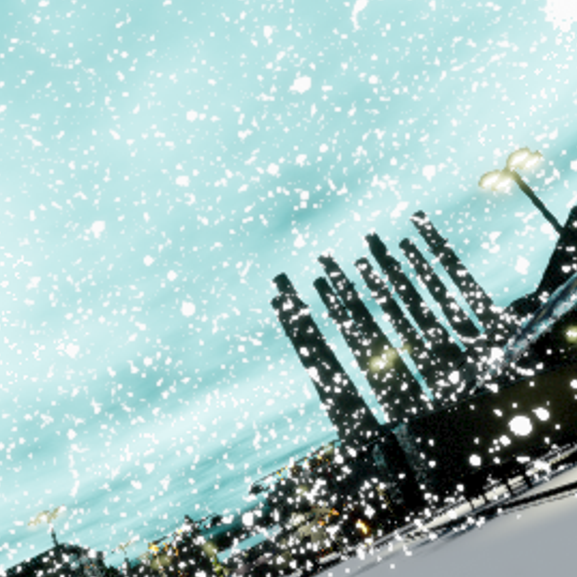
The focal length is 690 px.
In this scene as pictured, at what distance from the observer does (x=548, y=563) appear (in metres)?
13.9

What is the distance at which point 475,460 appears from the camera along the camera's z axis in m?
5.73

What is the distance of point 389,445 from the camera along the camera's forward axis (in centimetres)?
3630

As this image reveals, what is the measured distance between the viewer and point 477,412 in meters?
32.1

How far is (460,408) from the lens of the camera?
3211 centimetres
